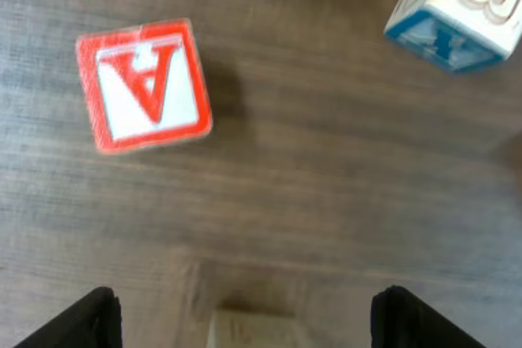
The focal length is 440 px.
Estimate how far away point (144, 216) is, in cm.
14.2
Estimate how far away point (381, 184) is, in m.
0.151
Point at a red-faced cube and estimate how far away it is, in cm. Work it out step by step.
Location: (142, 78)
Edges: (132, 28), (156, 146)
Span in pixels = √((156 − 132)² + (146 − 28)²) = 120 px
Actual span ≈ 3.1 cm
Depth = focal length × actual span / span in pixels = 440 × 3.1 / 120 = 11.4 cm
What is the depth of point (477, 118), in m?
0.155
